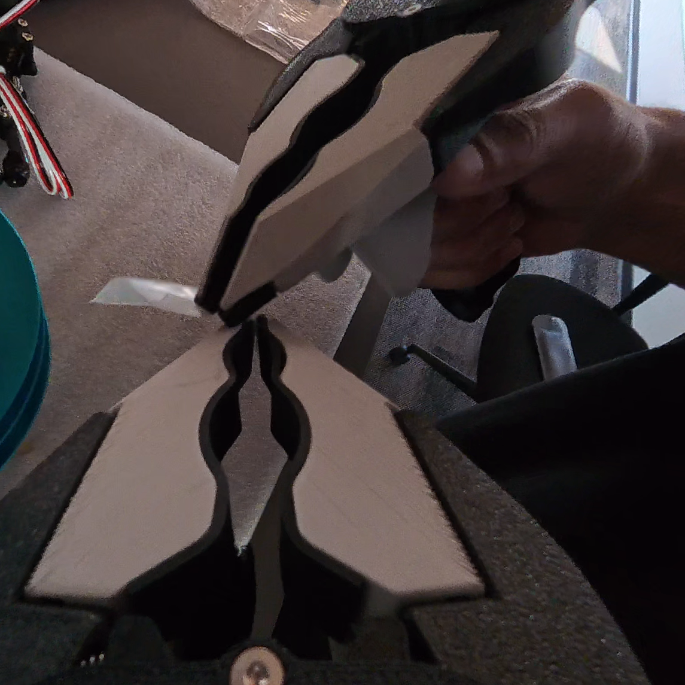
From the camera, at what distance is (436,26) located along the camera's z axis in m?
0.156

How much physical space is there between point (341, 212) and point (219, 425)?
0.197 feet

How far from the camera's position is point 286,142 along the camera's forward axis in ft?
0.461

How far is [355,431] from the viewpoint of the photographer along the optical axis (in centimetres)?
9.2

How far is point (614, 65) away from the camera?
327.7 cm

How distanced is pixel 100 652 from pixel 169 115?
0.964 ft

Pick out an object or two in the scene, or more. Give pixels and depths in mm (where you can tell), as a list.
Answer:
- clear plastic bag [143,291]
- foam-covered tabletop [124,188]: 241 mm

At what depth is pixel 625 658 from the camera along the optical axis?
6.2 centimetres

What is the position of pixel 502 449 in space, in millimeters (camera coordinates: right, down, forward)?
(82, 59, 274)

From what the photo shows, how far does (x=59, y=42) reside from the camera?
10.66 inches

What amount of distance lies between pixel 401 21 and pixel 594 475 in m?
0.194

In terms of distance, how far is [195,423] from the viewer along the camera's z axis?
3.44 inches

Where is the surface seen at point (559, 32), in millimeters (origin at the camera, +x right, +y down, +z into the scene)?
(50, -75, 132)

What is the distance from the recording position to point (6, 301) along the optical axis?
0.407 ft
